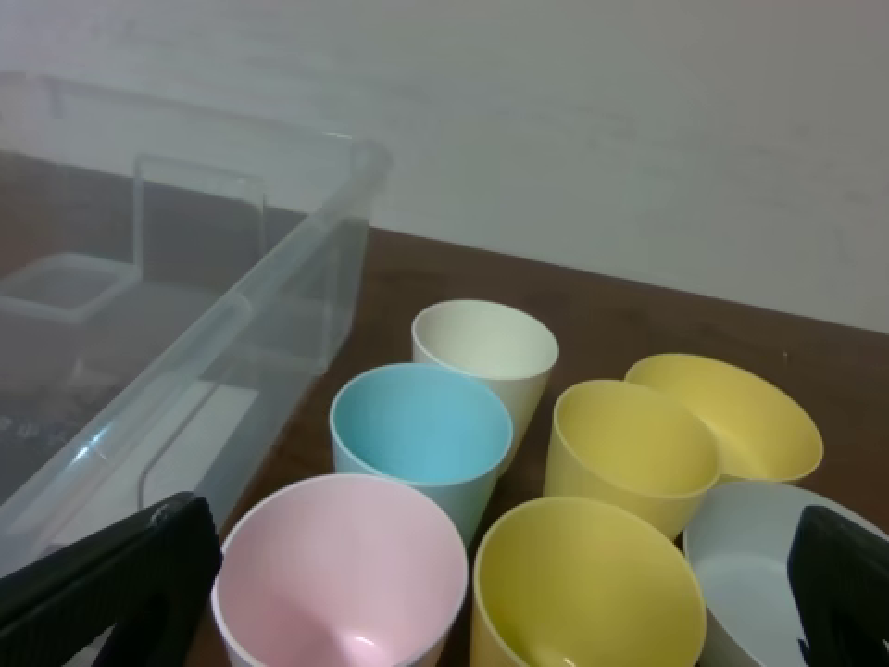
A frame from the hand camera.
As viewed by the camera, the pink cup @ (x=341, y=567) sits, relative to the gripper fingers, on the left.
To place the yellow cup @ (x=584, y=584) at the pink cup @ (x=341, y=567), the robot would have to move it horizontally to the left in the image.
